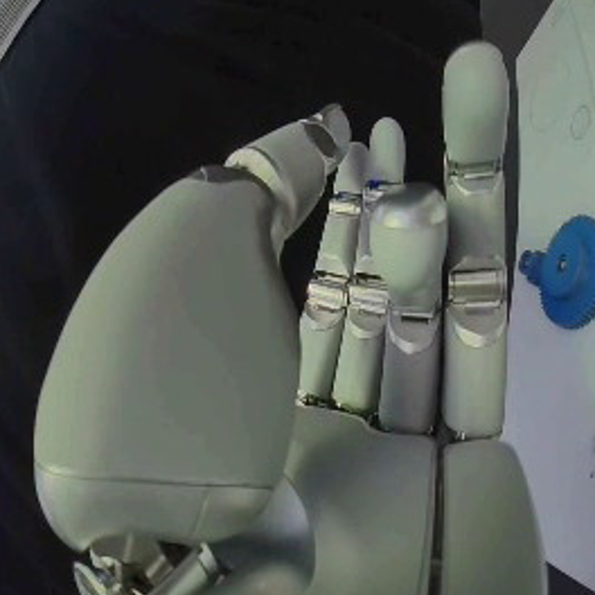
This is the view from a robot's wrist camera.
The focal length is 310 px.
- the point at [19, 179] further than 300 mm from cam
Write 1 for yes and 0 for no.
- 1
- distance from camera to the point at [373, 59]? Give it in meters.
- 0.633 m
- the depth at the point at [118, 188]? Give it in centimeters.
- 61.0 cm
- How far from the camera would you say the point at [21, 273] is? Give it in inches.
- 23.4 in
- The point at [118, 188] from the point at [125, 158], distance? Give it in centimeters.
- 6.1 cm
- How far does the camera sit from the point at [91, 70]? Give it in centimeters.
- 64.4 cm
